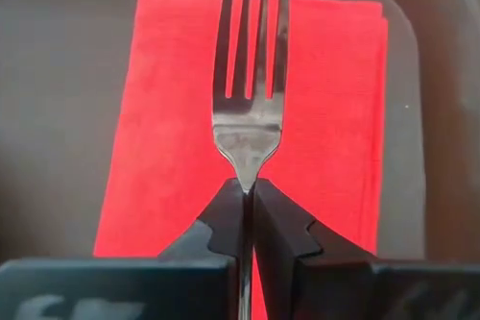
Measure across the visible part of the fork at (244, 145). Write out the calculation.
Physical span ~ 2.0 cm
Opposite edges: (216, 144), (276, 147)
Span in the image = sqrt((276 - 216)**2 + (147 - 144)**2) = 60 px
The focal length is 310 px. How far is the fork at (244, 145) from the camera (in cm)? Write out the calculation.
Depth = focal length * physical span / span in the image = 310 * 2.0 / 60 = 10.3 cm
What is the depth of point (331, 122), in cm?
14.4
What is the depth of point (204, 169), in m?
0.145
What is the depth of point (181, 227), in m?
0.143
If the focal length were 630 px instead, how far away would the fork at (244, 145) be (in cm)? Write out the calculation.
Depth = focal length * physical span / span in the image = 630 * 2.0 / 60 = 21.0 cm
